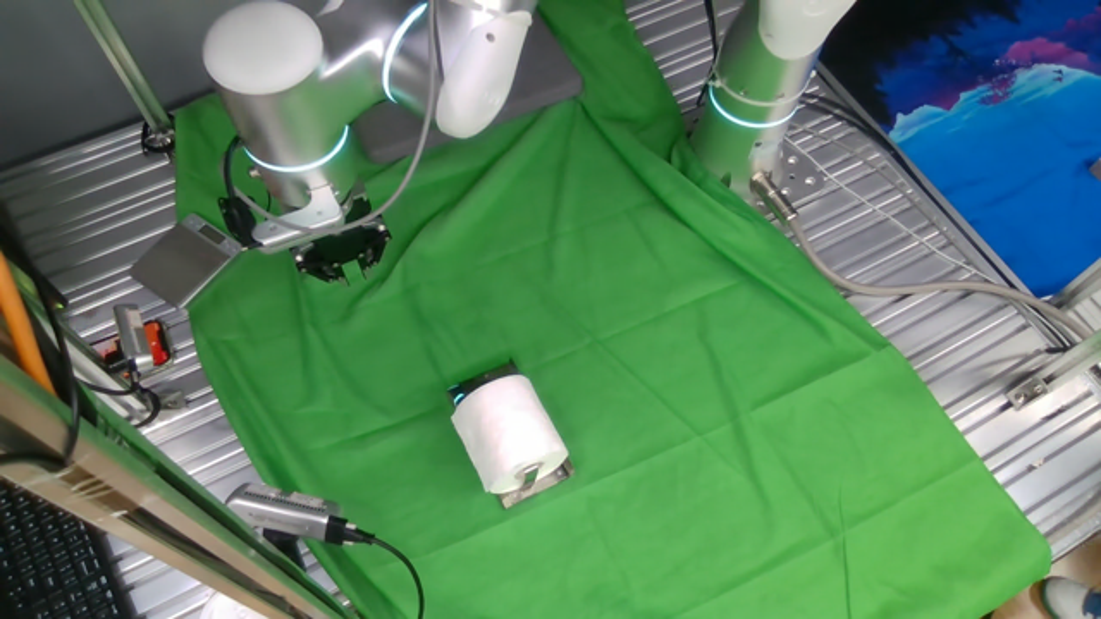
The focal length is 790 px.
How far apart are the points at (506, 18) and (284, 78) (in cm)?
19.1
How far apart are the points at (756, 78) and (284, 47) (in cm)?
61.9
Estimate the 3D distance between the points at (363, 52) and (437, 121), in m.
0.09
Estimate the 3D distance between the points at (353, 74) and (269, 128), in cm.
8.6
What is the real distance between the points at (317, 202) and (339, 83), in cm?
15.2
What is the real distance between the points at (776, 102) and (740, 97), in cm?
4.8
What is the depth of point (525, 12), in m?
0.69
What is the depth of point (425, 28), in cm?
68.5
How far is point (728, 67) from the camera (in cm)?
103.0
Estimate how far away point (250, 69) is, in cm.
61.7
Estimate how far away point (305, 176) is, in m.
0.76
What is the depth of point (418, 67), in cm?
69.0
